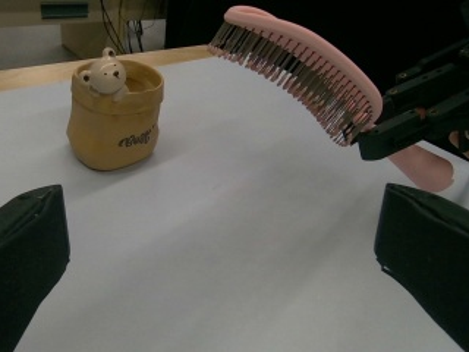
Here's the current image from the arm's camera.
(1) How wide is the tan pot, for grasping purposes? Give it in cm. Leave out the unit.
Solution: 7.3
